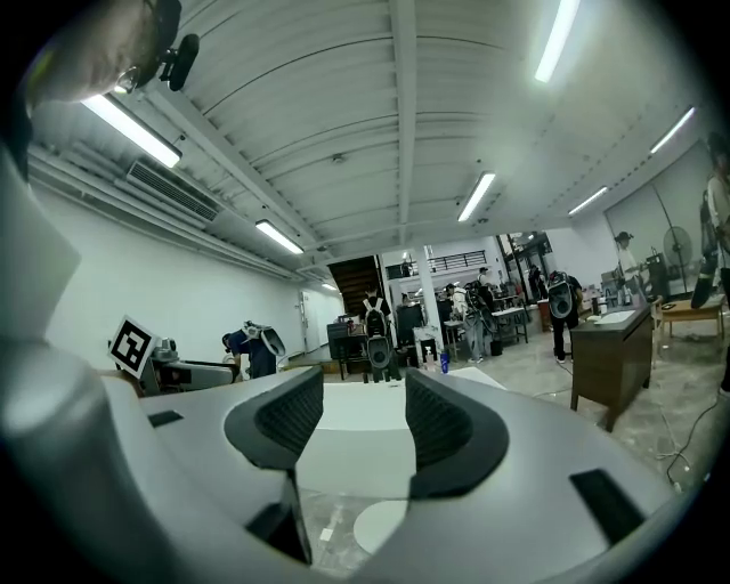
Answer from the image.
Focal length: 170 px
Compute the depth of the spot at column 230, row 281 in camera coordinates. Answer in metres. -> 2.843
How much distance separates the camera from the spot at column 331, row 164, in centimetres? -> 173.7
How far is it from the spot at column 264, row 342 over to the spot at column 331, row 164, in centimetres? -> 242.1
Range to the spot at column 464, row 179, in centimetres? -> 215.6
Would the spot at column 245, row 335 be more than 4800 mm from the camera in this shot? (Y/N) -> N
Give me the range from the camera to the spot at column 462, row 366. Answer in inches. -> 109.6
